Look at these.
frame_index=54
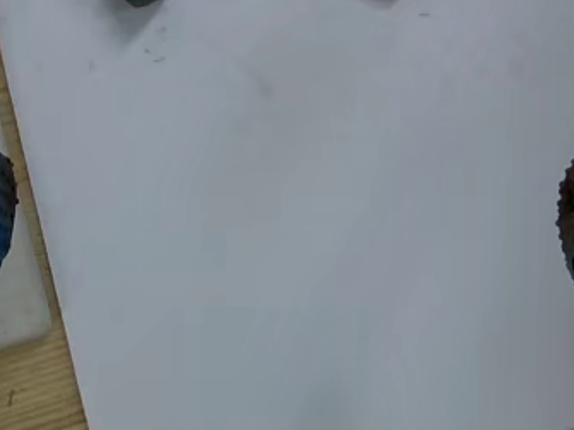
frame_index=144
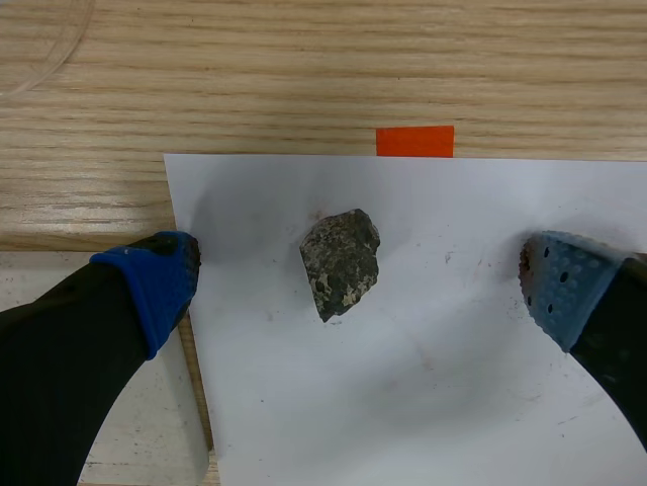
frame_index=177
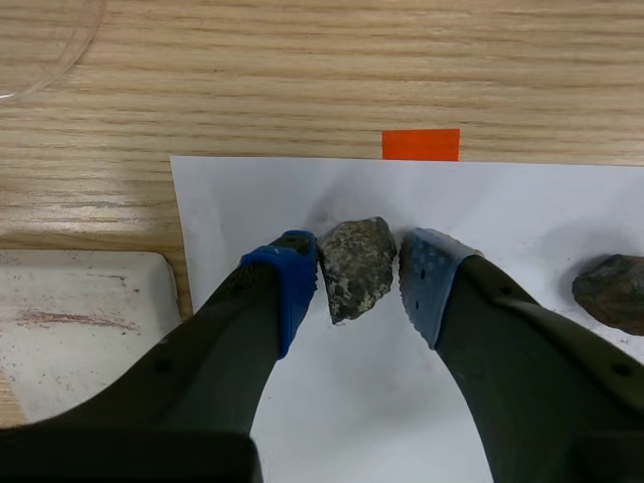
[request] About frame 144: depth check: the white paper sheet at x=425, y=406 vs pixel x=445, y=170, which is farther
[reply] the white paper sheet at x=425, y=406
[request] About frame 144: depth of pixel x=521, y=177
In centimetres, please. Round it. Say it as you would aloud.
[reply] eleven centimetres
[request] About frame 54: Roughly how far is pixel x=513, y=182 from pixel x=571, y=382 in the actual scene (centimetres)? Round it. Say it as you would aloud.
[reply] seven centimetres
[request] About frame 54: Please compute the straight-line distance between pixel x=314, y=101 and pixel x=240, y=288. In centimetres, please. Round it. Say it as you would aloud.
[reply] seven centimetres
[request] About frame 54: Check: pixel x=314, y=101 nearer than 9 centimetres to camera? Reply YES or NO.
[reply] NO
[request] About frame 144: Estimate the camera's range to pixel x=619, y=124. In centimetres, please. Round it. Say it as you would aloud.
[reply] ten centimetres
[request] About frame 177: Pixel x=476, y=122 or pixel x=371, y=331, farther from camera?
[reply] pixel x=371, y=331
